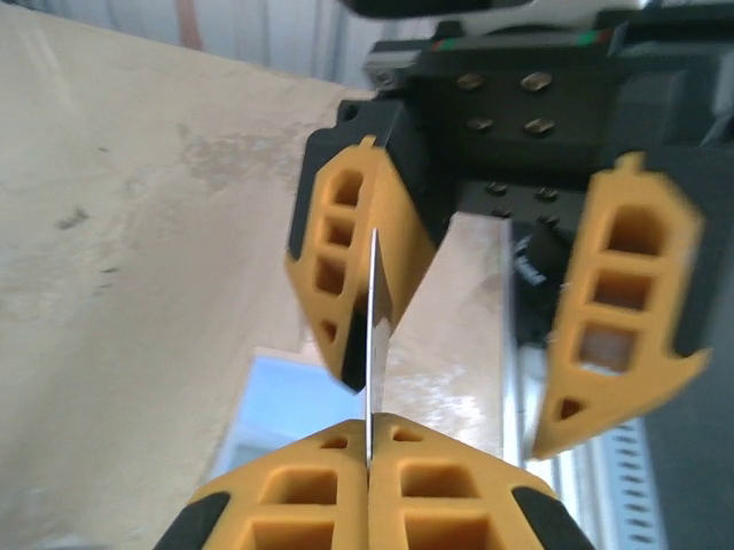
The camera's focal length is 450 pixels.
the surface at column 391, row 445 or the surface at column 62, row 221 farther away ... surface at column 62, row 221
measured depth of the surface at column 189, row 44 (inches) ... 26.9
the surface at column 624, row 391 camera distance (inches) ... 3.4
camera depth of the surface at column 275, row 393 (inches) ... 14.5
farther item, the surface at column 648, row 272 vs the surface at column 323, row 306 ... surface at column 323, row 306
